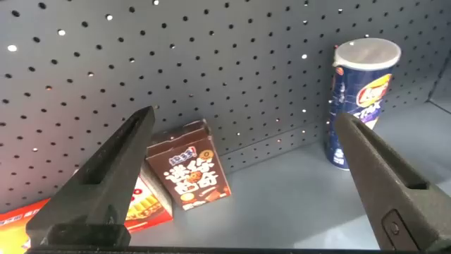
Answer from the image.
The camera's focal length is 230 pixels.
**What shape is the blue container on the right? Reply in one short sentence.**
It is a cylinder.

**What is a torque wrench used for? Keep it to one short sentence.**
It tightens bolts or nuts to a specific torque.

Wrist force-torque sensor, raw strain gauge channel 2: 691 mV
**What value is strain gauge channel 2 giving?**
691 mV

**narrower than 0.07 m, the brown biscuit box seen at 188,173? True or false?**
false

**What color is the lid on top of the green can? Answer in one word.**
White, though the can is blue.

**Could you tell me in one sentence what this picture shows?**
A gripper's two dark jaws frame a grey metal shelf with a perforated back panel, holding a few packaged goods.

